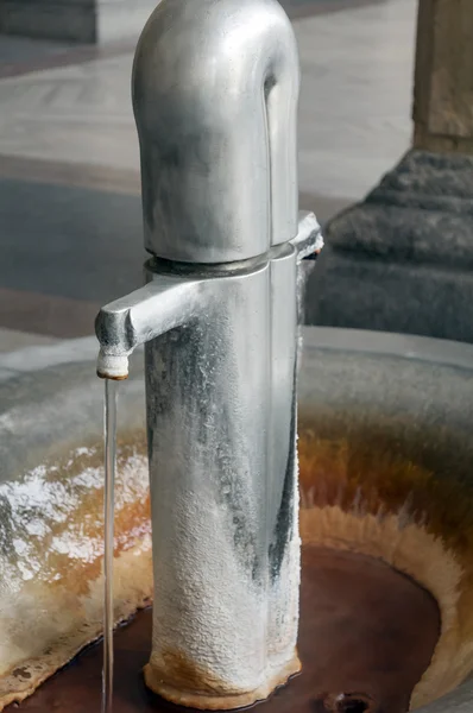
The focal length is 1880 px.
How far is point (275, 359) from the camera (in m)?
1.56
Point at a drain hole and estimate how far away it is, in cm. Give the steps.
Position in the image: (348, 704)
Endpoints: (323, 701), (372, 704)
Span in the image = √((372 - 323)² + (704 - 701)²) = 49 px
Actual span ≈ 4.2 cm
Depth = focal length · actual span / span in the image = 1880 · 4.2 / 49 = 161.1 cm
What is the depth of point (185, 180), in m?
1.45
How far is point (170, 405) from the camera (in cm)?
150.9
